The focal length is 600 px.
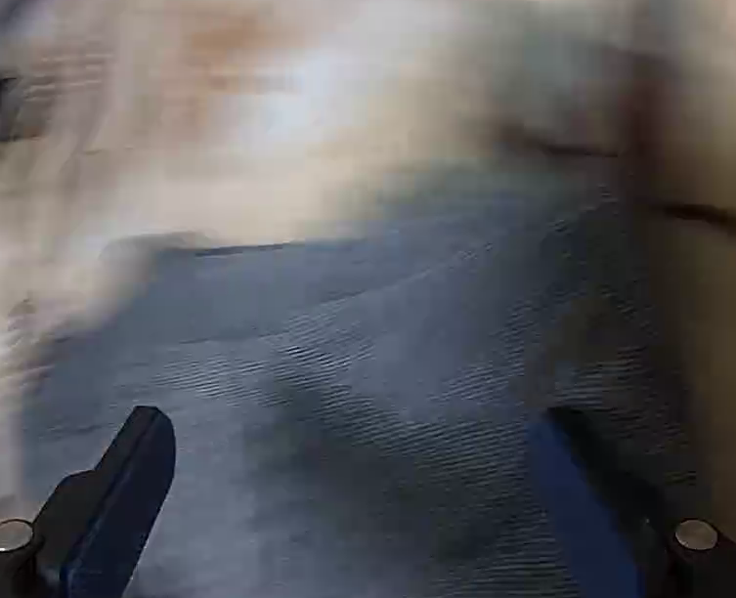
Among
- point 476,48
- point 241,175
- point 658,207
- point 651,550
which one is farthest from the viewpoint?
point 241,175

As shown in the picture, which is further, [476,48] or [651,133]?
[476,48]

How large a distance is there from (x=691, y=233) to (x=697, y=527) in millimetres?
54

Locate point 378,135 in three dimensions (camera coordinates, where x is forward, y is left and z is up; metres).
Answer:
(0.178, -0.003, 0.049)

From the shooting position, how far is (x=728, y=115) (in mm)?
92

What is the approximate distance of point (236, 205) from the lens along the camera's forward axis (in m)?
0.237

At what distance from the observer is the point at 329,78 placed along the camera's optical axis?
0.201 m

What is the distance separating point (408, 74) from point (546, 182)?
6.5cm

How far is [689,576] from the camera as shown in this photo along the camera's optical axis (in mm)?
66

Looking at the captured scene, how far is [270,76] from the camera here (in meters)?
0.234

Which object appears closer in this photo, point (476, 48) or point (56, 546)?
point (56, 546)

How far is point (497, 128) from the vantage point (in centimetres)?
14.4

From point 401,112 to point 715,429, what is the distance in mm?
123

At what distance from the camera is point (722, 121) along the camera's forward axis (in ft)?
0.307

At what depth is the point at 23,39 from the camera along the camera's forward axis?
64.0cm

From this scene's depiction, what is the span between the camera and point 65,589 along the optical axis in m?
0.066

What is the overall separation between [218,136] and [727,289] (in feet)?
0.739

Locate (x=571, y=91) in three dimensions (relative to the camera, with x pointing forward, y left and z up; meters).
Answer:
(0.127, -0.047, 0.047)

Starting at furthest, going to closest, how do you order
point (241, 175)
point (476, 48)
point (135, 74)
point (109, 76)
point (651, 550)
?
point (109, 76)
point (135, 74)
point (241, 175)
point (476, 48)
point (651, 550)

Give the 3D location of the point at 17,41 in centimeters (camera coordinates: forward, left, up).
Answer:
(66.0, 47.6, 34.2)

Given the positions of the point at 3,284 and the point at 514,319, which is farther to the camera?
the point at 3,284

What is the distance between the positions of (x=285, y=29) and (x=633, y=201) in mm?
176

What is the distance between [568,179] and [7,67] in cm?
87.3
